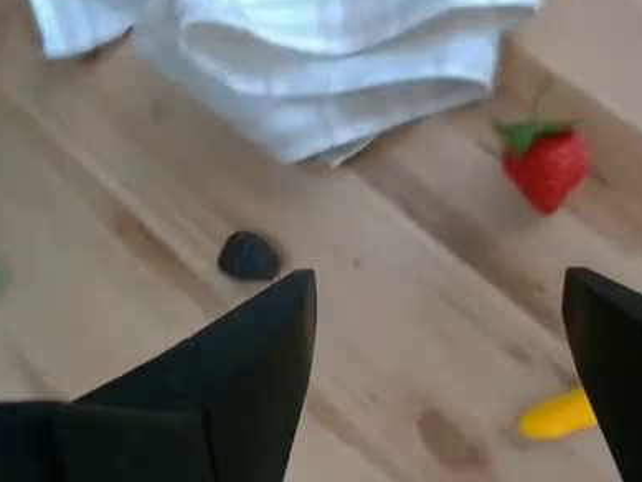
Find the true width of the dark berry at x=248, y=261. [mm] Around 25 millimeters across.
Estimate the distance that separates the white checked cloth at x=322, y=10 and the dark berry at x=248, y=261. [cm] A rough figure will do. ~11 centimeters
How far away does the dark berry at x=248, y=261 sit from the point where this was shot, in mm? It's about 239 millimeters away.
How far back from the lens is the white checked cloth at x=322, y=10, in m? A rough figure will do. It's roughly 0.23 meters from the lens.
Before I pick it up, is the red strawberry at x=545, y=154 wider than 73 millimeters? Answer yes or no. no
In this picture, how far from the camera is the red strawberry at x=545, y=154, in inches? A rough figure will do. It's about 8 inches away.
